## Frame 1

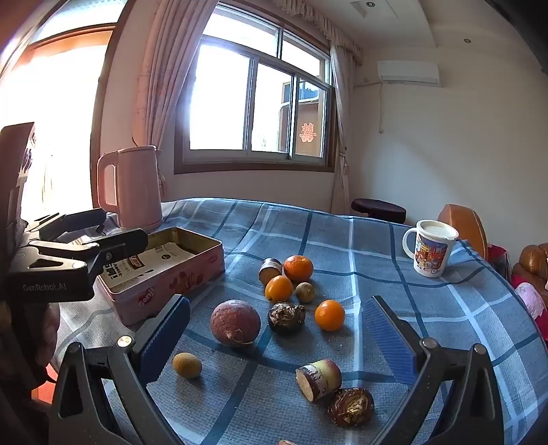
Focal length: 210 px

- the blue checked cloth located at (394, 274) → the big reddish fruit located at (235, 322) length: 32 cm
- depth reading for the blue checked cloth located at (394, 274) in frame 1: 35 cm
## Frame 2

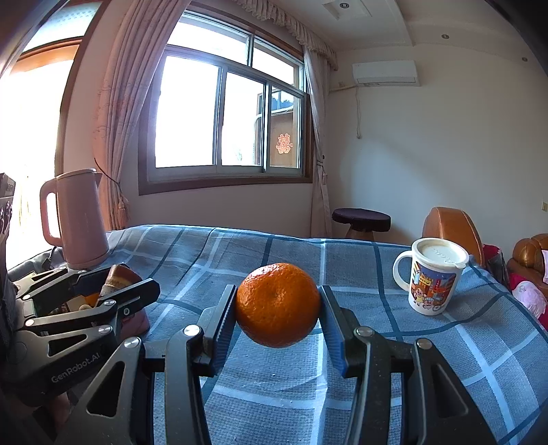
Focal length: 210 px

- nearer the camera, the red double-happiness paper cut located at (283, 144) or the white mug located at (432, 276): the white mug
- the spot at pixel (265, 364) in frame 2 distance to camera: 19 cm
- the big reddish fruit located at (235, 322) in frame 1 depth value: 18 cm
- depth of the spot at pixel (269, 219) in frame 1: 51 cm
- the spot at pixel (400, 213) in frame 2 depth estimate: 202 cm
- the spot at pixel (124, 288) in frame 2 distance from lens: 11 cm
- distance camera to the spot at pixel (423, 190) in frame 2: 179 cm
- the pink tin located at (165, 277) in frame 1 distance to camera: 24 cm
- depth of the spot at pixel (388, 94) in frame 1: 183 cm
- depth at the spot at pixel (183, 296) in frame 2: 28 cm
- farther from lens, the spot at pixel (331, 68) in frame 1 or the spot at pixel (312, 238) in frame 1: the spot at pixel (331, 68) in frame 1
